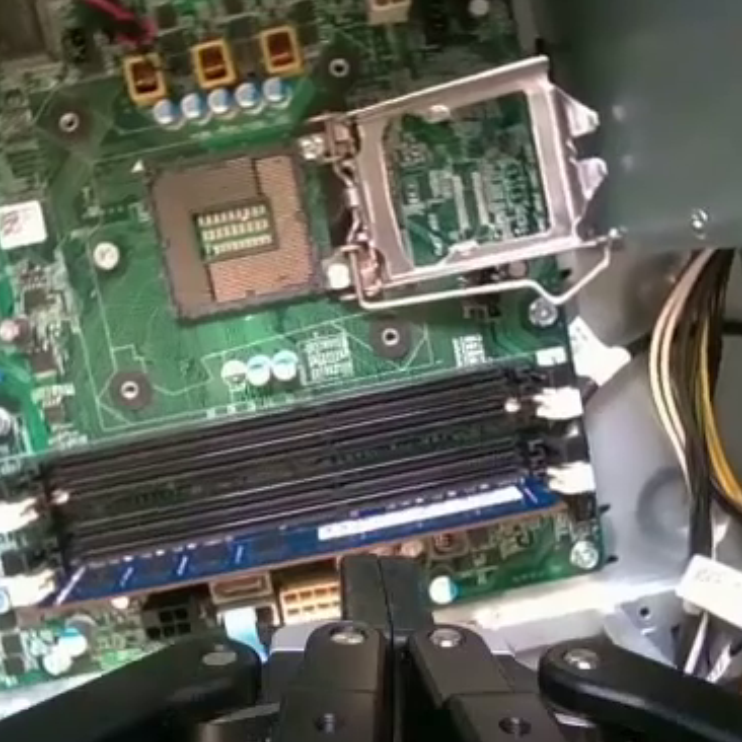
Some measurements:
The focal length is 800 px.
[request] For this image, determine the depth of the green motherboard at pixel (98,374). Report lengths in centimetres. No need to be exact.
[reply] 22 centimetres from the camera.
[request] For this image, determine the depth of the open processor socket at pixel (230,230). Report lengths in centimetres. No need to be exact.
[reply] 22 centimetres from the camera.
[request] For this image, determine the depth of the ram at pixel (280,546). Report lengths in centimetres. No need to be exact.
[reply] 21 centimetres from the camera.
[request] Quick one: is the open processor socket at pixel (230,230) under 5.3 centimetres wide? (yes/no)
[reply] Yes.
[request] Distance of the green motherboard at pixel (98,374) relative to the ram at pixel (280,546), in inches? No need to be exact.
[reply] Looks like 3 inches.
